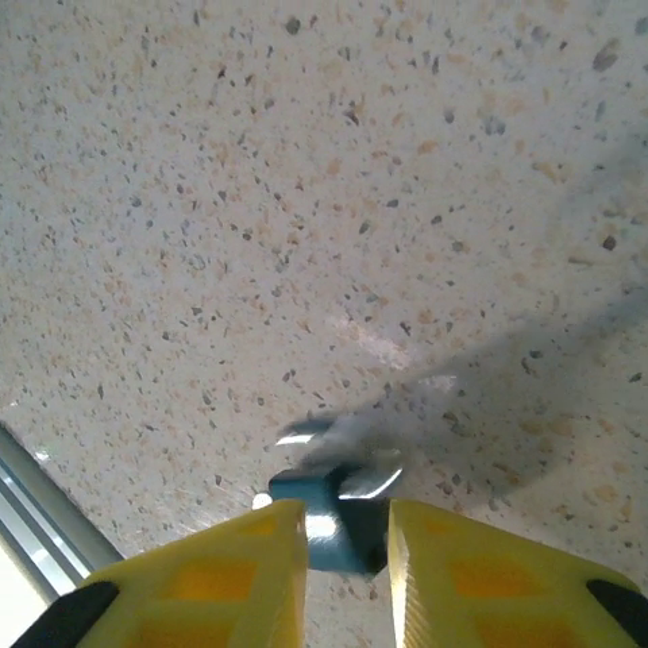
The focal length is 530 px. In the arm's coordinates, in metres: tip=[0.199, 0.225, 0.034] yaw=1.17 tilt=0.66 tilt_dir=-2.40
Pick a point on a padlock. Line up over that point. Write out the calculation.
Padlock: pixel (328, 502)
Where the gripper would land: (416, 470)
Offset right in the picture ≈ -0.014 m
Offset up in the picture ≈ -0.006 m
Picture right, in the arm's axes = (cos(yaw), sin(yaw)) = (cos(1.17), sin(1.17)) = (0.390, 0.921)
Picture up, in the arm's axes = (-sin(yaw), cos(yaw)) = (-0.921, 0.390)
Move = offset right × picture right + offset up × picture up = -0.014 × (0.390, 0.921) + (-0.006) × (-0.921, 0.390) = (0.000, -0.015) m
Goal = tip + move = (0.199, 0.225) + (0.000, -0.015) = (0.199, 0.210) m
Distance to move = √(0.000² + (-0.015)²) = 0.015 m
Lined up before moving (within 0.02 m)? 0.015 < 0.02, so yes
